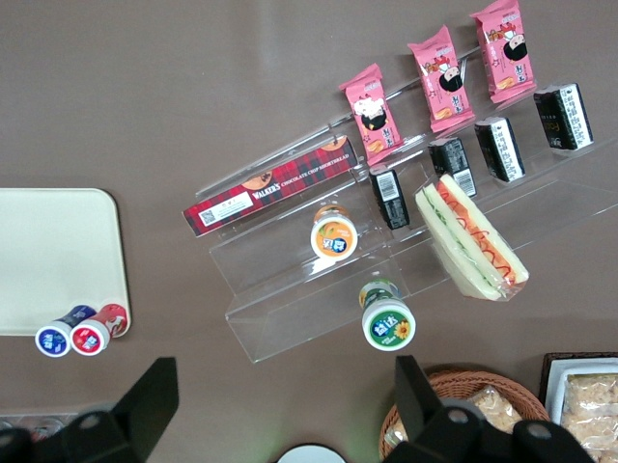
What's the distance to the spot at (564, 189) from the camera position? 57.0cm
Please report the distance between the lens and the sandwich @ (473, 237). 38.8cm
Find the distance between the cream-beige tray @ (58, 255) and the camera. 63.4cm
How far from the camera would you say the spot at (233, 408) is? 69.7cm
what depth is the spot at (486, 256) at 37.5cm
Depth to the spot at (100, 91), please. 56.8cm
